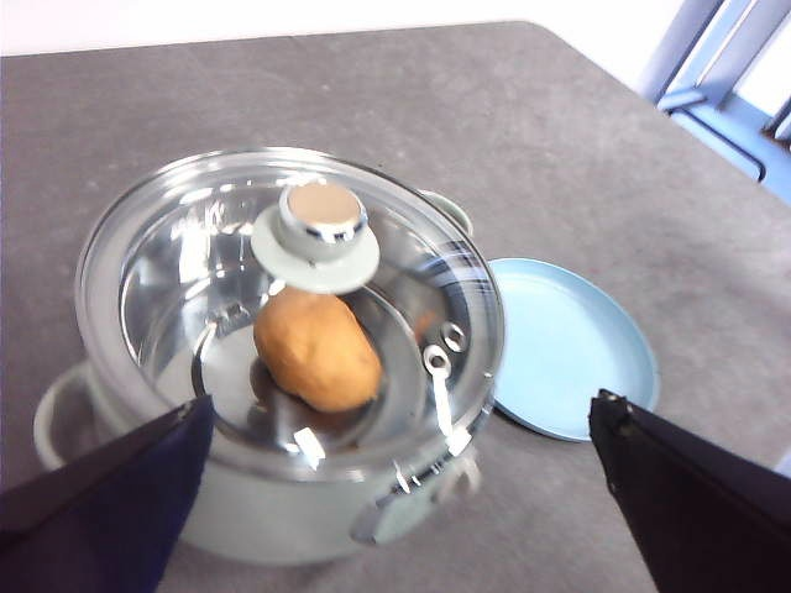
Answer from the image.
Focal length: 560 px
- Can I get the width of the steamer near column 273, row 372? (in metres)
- It's about 0.222 m across.
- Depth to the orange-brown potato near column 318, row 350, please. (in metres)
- 0.348 m.
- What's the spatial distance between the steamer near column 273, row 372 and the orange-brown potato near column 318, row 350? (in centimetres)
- 4.4 cm
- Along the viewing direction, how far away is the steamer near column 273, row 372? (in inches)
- Close to 14.6 in.
